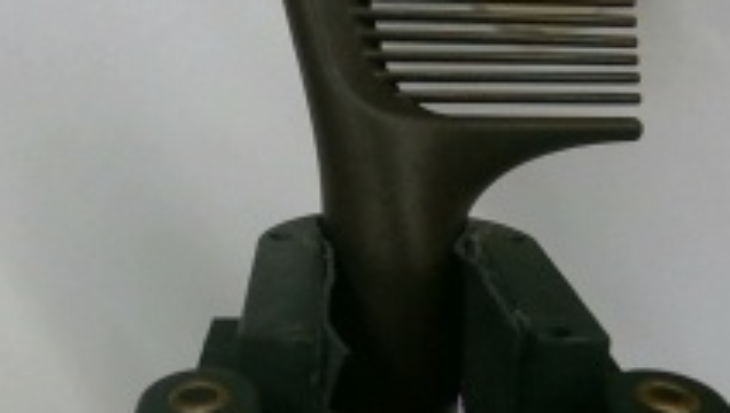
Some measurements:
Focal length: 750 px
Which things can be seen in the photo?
a comb and two gripper jaws
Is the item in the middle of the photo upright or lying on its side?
It is upright, with its handle pointing down.
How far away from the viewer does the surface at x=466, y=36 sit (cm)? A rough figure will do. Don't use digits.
eight centimetres
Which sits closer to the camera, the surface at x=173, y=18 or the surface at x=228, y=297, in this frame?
the surface at x=228, y=297
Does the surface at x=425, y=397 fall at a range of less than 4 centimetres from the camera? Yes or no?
no
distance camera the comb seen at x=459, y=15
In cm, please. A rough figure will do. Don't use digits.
eight centimetres
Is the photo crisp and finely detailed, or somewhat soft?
The photo is somewhat soft, with little fine detail.
